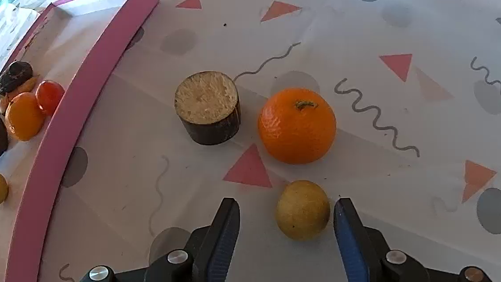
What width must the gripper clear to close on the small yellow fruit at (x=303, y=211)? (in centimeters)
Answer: 2.5 centimeters
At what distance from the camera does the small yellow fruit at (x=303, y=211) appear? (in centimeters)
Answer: 11.8 centimeters
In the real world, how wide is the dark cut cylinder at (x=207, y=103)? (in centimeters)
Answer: 3.3 centimeters
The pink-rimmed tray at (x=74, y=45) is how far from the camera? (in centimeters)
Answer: 20.8 centimeters
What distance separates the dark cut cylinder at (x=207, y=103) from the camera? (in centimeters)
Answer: 13.9 centimeters
